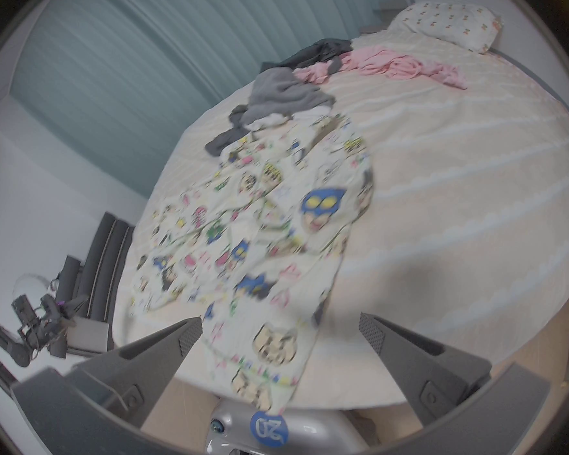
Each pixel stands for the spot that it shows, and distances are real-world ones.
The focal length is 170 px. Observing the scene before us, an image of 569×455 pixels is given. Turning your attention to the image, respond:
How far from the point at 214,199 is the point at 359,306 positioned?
314 millimetres

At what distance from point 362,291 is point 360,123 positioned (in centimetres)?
27.1

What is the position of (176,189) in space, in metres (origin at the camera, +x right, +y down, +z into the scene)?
(-0.374, -0.136, 0.513)

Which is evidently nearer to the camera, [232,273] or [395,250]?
[395,250]

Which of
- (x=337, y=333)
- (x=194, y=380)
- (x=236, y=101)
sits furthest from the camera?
(x=236, y=101)

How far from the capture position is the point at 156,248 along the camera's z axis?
0.368m

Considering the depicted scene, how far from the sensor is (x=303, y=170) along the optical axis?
260mm

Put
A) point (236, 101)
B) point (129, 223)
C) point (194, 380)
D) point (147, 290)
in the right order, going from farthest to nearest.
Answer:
point (129, 223)
point (236, 101)
point (147, 290)
point (194, 380)

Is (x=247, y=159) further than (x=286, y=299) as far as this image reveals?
Yes

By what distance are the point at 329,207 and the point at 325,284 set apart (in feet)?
0.287

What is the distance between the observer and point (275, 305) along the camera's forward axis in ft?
0.577

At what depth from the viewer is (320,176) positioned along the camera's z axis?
0.779ft

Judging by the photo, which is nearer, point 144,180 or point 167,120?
point 167,120

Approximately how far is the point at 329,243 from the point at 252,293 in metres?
0.110

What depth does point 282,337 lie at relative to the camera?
0.158 meters

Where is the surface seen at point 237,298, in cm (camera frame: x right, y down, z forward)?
(-6.1, 9.2, 20.1)

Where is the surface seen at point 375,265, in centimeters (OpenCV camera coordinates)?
(9.1, 3.8, 15.4)

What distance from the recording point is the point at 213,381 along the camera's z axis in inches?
6.34

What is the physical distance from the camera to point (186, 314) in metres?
0.228

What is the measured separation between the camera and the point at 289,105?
0.326 metres

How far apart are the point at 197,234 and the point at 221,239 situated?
78 mm

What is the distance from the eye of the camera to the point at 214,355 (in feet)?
0.581

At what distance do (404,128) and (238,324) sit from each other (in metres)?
0.369
